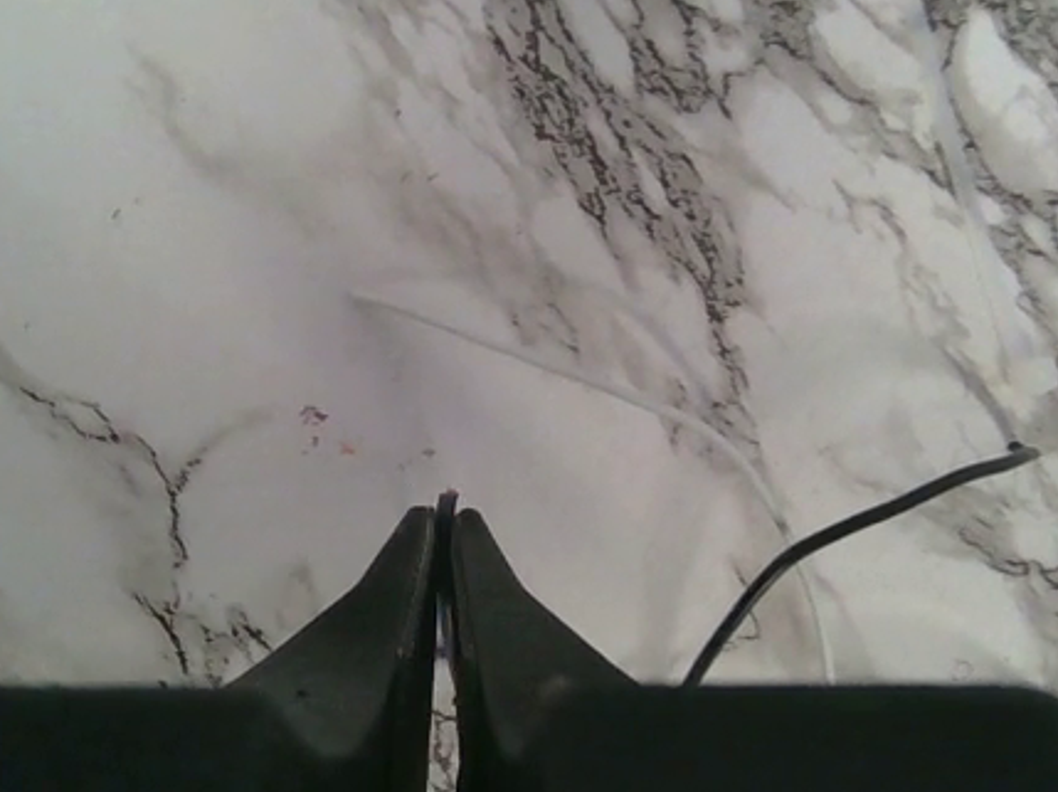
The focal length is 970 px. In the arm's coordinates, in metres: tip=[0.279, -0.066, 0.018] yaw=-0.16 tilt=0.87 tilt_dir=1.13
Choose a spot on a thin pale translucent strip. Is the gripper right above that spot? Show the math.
Thin pale translucent strip: at (615, 391)
Spot straight below the gripper: (396, 511)
Offset right in the picture ≈ 0.040 m
Offset up in the picture ≈ 0.020 m
Picture right, in the arm's axes = (cos(yaw), sin(yaw)) = (cos(-0.16), sin(-0.16)) = (0.987, -0.159)
Picture up, in the arm's axes = (-sin(yaw), cos(yaw)) = (0.159, 0.987)
Move = offset right · picture right + offset up · picture up = 0.040 · (0.987, -0.159) + 0.020 · (0.159, 0.987) = (0.043, 0.013) m
New position = tip + move = (0.279, -0.066) + (0.043, 0.013) = (0.322, -0.053) m
Distance to move = √(0.043² + 0.013²) = 0.045 m
Lined up (within 0.02 m)? 0.045 ≥ 0.02, so no
